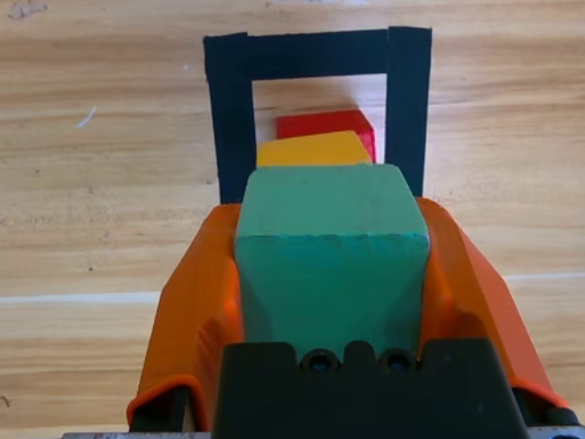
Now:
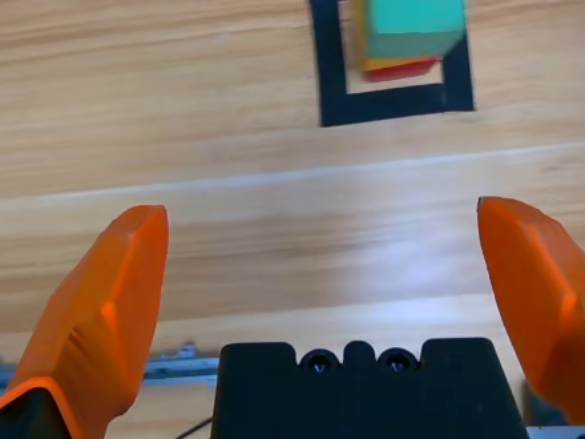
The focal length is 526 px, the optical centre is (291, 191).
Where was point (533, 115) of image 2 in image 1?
[490, 242]
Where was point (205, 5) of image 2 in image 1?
[56, 74]
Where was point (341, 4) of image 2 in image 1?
[255, 86]
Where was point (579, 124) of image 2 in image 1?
[541, 255]
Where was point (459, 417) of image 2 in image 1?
on the gripper
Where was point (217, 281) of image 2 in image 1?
[103, 394]
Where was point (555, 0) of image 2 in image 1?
[550, 101]
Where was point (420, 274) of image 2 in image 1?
hidden
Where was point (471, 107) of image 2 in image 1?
hidden
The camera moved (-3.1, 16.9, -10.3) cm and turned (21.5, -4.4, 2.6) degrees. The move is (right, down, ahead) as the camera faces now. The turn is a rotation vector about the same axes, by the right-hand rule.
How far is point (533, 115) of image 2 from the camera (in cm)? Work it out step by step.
In image 1: (490, 242)
Lens distortion: small
Without the rotation = (490, 242) rotated by (-21.5, 4.4, -2.6) degrees = (572, 453)
Disparity in y = 453 - 115 = 338 px
Pixels from centre = 453 - 191 = 262 px
Depth = (focal length * move down - pixels from centre * move ahead) / disparity = (526 * 16.9 - 262 * (-10.3)) / 338 = (8889.4 - (-2698.6)) / 338 = 11588 / 338 = 34.3 cm
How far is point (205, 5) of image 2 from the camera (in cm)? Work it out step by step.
In image 1: (56, 74)
Lens distortion: small
Without the rotation = (56, 74) rotated by (-21.5, 4.4, -2.6) degrees = (105, 284)
Disparity in y = 284 - 5 = 279 px
Pixels from centre = 284 - 191 = 93 px
Depth = (focal length * move down - pixels from centre * move ahead) / disparity = (526 * 16.9 - 93 * (-10.3)) / 279 = (8889.4 - (-957.9)) / 279 = 9847.3 / 279 = 35.3 cm
